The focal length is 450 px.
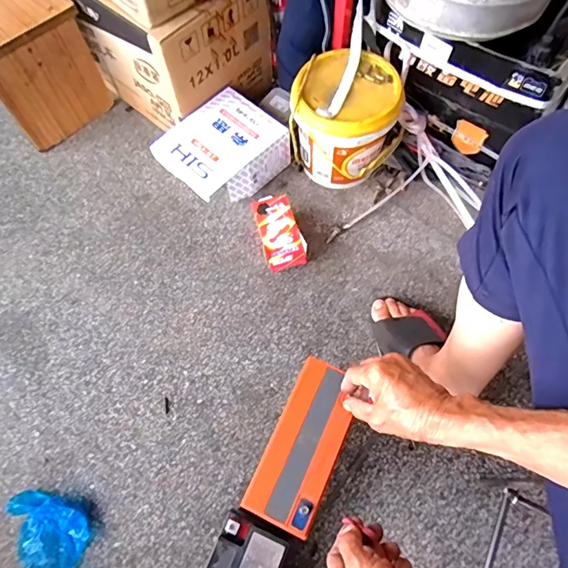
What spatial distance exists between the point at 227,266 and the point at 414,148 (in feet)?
1.322

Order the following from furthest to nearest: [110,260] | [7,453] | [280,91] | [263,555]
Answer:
[280,91] → [110,260] → [7,453] → [263,555]

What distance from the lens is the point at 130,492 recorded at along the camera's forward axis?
62.8 cm

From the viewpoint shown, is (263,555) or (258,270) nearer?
(263,555)

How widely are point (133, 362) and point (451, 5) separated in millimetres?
689

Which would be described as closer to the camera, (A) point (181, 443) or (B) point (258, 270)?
(A) point (181, 443)

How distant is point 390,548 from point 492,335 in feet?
0.743

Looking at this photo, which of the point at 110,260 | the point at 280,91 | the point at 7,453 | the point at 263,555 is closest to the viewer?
the point at 263,555

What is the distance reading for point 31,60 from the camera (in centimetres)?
76.4

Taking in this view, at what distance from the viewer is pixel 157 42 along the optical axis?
0.675m

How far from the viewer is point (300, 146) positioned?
0.802 meters

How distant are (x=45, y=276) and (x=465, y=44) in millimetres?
766

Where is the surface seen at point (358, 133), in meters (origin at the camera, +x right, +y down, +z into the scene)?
(0.114, -0.231, 0.694)

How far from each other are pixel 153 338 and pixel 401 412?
1.448ft

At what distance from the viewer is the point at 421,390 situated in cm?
42.7

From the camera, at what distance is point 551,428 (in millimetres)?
346

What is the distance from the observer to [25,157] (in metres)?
0.881

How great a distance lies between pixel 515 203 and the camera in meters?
0.351

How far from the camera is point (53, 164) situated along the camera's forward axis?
2.878 feet

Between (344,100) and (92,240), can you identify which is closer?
(344,100)

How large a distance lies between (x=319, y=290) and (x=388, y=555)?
418 millimetres

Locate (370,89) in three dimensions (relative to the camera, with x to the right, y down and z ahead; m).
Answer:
(0.138, -0.309, 0.719)

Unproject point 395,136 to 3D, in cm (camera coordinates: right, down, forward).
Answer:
(20.1, -26.5, 81.4)
